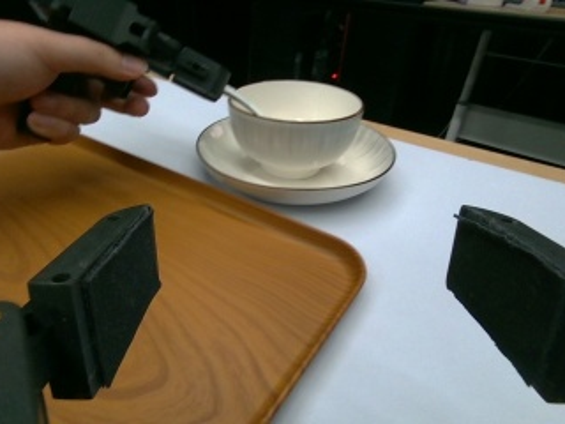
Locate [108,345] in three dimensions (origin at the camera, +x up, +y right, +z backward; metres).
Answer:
(-0.025, -0.033, -0.072)

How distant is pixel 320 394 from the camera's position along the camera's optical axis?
0.603ft

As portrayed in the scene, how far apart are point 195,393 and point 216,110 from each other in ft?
1.172

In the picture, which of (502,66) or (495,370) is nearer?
(495,370)

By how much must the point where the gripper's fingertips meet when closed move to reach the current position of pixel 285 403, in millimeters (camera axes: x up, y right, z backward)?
(-83, -4, -66)

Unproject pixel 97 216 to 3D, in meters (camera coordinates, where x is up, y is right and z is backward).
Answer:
(-0.003, -0.138, -0.281)

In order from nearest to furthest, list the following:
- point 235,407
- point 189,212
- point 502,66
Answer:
point 235,407, point 189,212, point 502,66

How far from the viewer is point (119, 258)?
0.075 meters

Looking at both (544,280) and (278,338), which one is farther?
(278,338)

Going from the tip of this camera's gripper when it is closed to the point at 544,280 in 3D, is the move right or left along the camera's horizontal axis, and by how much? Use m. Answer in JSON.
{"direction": "right", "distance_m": 0.045}

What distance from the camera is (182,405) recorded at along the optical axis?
17.3 centimetres

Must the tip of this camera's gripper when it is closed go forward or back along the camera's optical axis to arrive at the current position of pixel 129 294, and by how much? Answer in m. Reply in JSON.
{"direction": "back", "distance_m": 0.032}

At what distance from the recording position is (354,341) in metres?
0.209

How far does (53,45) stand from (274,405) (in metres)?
0.248

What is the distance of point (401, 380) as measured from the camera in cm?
19.3

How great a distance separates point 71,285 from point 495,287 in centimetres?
8.6

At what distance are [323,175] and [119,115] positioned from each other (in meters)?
0.257

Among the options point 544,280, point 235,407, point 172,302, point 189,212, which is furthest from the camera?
point 189,212

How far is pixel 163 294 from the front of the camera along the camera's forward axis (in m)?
0.225

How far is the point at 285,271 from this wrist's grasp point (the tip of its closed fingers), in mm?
139

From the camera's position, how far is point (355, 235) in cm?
28.3

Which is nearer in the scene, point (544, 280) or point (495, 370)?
point (544, 280)

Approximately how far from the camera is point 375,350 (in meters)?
0.206

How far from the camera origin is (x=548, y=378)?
0.242 ft

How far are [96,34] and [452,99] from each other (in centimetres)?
108.5

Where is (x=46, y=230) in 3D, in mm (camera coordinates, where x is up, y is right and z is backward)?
(-13, -167, -264)

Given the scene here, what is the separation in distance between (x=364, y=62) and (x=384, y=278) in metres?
0.951
